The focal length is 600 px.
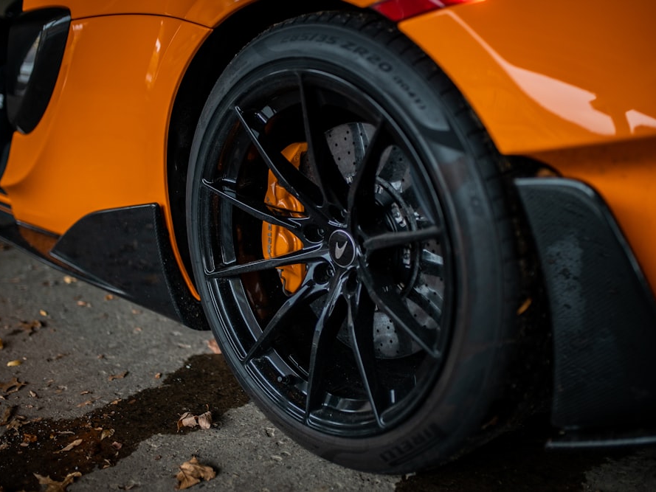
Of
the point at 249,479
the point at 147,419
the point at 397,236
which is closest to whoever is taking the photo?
the point at 397,236

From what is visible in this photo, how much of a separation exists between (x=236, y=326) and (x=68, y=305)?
1209mm

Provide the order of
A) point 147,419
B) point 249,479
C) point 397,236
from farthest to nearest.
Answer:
point 147,419
point 249,479
point 397,236

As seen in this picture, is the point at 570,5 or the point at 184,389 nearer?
the point at 570,5

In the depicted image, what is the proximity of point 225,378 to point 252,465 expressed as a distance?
0.49 m

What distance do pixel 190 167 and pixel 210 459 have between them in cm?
76

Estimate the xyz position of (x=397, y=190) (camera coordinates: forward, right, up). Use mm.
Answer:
(1367, 159, 127)

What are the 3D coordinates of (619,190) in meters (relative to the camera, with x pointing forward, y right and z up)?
(0.99, 0.48, 0.09)

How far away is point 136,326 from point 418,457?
142cm

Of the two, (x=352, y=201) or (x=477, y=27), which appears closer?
(x=477, y=27)

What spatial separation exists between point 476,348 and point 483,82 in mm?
466

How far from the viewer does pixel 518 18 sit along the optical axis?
994 mm

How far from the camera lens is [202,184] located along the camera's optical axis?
1.56m

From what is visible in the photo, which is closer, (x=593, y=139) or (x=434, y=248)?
(x=593, y=139)

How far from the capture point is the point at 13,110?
2121 mm

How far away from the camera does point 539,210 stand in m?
1.03

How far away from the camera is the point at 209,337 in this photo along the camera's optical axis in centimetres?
221

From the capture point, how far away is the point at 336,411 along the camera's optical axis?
1.39 meters

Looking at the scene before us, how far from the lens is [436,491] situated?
1.34 metres

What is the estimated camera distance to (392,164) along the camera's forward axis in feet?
4.57

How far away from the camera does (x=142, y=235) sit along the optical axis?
175cm

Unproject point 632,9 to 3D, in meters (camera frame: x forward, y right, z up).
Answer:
(0.94, 0.48, 0.37)

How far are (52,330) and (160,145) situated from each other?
1.05m
